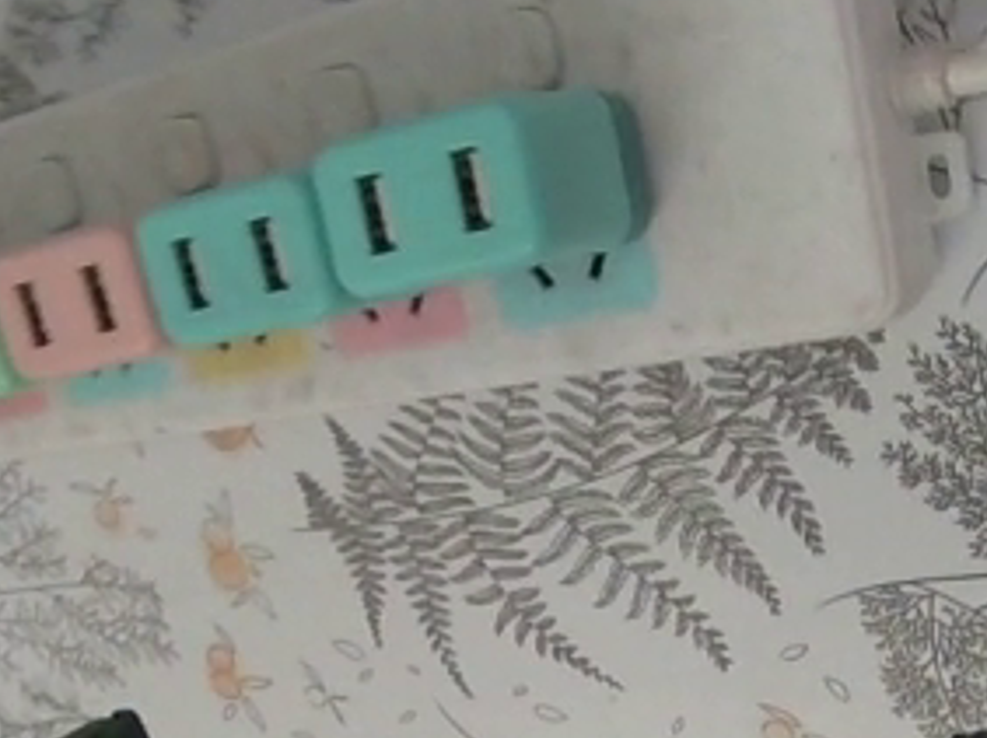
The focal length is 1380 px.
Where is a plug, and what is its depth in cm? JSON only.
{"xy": [519, 180], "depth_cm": 20.7}
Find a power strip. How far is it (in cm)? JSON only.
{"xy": [729, 5], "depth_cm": 22.7}
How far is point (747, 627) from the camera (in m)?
0.31
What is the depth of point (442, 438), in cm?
32.5
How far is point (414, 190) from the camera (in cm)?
21.5
